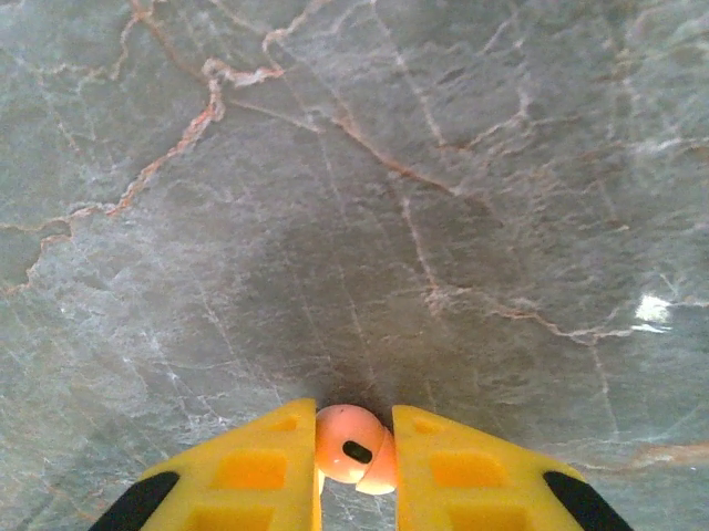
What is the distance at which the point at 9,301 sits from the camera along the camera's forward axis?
0.387ft

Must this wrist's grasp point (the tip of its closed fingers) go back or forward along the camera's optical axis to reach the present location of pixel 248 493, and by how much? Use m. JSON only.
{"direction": "back", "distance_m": 0.035}

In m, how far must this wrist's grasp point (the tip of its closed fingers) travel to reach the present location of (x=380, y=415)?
0.005

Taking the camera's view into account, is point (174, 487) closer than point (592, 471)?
Yes

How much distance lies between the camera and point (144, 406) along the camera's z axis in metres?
0.122

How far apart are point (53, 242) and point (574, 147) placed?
0.367ft

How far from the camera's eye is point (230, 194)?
0.268ft

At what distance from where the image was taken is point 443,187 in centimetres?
6.9

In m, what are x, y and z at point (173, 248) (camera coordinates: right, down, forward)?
(-0.040, -0.003, 0.092)

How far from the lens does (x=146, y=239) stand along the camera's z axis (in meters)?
0.093

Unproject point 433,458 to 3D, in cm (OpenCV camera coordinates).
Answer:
(1.2, 3.2, 6.9)

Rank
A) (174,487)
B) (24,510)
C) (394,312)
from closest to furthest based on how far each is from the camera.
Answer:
(174,487) → (394,312) → (24,510)

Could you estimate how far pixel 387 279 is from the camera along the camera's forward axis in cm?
8.0

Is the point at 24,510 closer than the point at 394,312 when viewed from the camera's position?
No

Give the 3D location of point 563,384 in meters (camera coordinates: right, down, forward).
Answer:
(0.038, 0.023, 0.079)

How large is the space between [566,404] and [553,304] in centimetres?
2.2

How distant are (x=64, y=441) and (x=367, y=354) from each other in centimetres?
12.3

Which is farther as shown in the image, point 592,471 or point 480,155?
point 592,471

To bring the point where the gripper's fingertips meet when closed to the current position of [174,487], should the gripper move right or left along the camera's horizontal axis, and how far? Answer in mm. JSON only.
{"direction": "left", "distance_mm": 26}

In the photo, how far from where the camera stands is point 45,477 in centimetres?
16.2

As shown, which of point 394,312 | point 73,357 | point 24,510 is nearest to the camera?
point 394,312

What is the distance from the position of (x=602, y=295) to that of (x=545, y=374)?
1.9cm

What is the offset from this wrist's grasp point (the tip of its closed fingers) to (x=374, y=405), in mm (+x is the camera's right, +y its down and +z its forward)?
(3, -4, 2)

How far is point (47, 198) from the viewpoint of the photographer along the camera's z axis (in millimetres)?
96

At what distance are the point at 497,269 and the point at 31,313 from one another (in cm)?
12.2

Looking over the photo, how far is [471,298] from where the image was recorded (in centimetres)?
7.7
